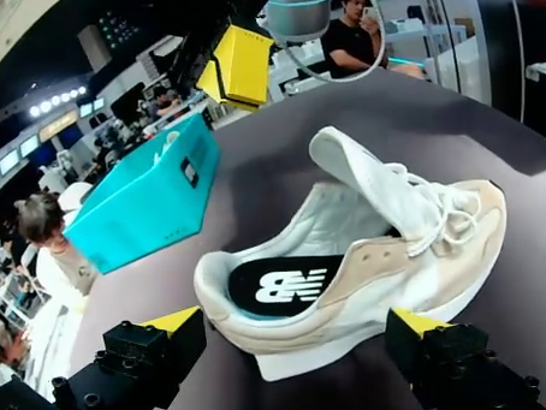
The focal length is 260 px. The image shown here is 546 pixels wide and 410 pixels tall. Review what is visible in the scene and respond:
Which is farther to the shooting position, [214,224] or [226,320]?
[214,224]

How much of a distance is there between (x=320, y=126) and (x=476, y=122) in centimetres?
35.2

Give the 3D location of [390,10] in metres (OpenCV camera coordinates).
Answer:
(1.932, -3.474, 3.133)

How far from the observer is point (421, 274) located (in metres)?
0.147

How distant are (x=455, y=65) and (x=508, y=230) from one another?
180.7 cm

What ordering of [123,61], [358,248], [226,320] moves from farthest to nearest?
[123,61] → [226,320] → [358,248]

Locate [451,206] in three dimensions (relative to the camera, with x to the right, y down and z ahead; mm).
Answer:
(126, 0, 148)

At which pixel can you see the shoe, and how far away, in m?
[396, 247], 0.131 m

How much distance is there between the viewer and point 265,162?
537 millimetres

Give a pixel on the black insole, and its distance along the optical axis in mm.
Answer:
[277,285], 179 mm

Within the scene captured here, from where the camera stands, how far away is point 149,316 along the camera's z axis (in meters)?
0.320

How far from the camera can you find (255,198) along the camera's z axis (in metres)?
0.441

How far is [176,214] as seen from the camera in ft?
1.353

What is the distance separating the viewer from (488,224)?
148 millimetres

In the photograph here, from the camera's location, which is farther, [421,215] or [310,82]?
[310,82]

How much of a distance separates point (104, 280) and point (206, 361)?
0.386m

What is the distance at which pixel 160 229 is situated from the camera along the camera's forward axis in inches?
16.71

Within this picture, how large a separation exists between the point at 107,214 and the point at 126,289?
140mm

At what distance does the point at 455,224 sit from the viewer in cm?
14.7
